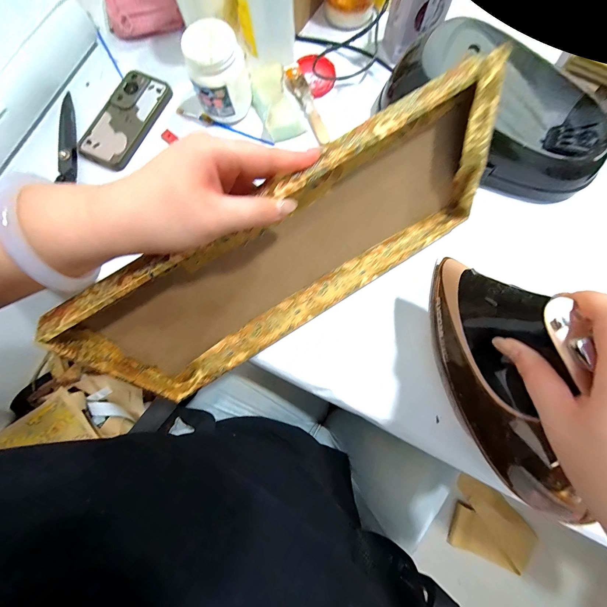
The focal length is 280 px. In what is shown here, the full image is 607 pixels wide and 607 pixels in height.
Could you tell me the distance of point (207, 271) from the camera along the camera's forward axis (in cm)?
26.6

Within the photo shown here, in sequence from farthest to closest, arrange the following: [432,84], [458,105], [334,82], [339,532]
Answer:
[334,82]
[339,532]
[458,105]
[432,84]

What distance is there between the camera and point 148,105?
1.436ft

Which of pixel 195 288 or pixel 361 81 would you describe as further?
pixel 361 81

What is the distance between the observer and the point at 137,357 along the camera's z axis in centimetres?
29.4

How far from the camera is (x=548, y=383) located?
0.616 ft

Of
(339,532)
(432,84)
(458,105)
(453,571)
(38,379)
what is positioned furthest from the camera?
(453,571)

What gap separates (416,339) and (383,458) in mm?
229

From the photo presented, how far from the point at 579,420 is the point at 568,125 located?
419mm

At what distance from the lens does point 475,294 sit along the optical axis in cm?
25.1

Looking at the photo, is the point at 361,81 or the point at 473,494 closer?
the point at 361,81

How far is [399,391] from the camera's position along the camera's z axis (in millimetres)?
351

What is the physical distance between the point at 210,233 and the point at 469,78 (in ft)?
0.807

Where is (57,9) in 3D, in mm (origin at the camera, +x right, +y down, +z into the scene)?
(-356, -425, 404)

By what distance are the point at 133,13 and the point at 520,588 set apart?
1.711m

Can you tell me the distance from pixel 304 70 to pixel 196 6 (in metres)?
0.161

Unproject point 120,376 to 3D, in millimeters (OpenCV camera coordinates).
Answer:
(-181, 72, 276)

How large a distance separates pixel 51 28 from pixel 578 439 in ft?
2.473

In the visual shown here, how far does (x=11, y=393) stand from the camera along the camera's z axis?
623 mm

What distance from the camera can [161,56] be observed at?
46.0cm

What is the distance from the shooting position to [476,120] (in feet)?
0.843

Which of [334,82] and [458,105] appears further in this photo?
[334,82]

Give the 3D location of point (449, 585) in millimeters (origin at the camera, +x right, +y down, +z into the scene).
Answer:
(461, 890, 879)
